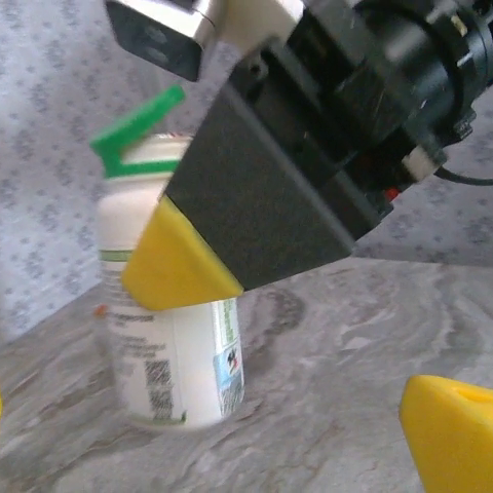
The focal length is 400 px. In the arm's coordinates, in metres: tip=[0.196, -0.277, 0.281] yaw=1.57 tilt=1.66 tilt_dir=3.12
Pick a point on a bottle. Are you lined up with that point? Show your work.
Bottle: pixel (166, 340)
Where the gripper would land if lowered straight down: below the image
Offset right in the image ≈ -0.013 m
Offset up in the image ≈ 0.042 m
Image right, in the arm's axes = (cos(yaw), sin(yaw)) = (cos(1.57), sin(1.57)) = (0.001, 1.000)
Image up, in the arm's axes = (-sin(yaw), cos(yaw)) = (-1.000, 0.001)
Move = offset right × image right + offset up × image up = -0.013 × (0.001, 1.000) + 0.042 × (-1.000, 0.001) = (-0.042, -0.013) m
Goal = tip + move = (0.196, -0.277) + (-0.042, -0.013) = (0.154, -0.290) m
Length of the move = √((-0.042)² + (-0.013)²) = 0.044 m
Lined up (within 0.02 m)? 0.044 ≥ 0.02, so no
